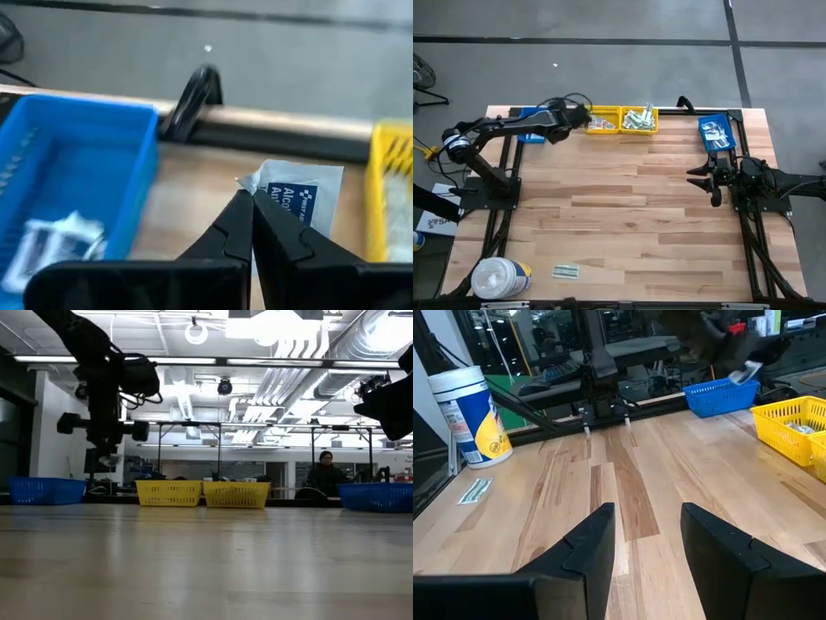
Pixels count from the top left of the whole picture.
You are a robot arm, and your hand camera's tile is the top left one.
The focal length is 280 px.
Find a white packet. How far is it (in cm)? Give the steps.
Pixel: (55, 243)
Edges: (10, 262), (101, 224)
Size in pixels = sqrt((101 - 10)**2 + (262 - 224)**2) = 99 px
True size ~ 7.1 cm
Depth = focal length * true size / size in pixels = 280 * 7.1 / 99 = 20.1 cm
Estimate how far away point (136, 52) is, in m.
1.06
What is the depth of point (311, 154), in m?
0.23
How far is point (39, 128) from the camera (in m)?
0.22
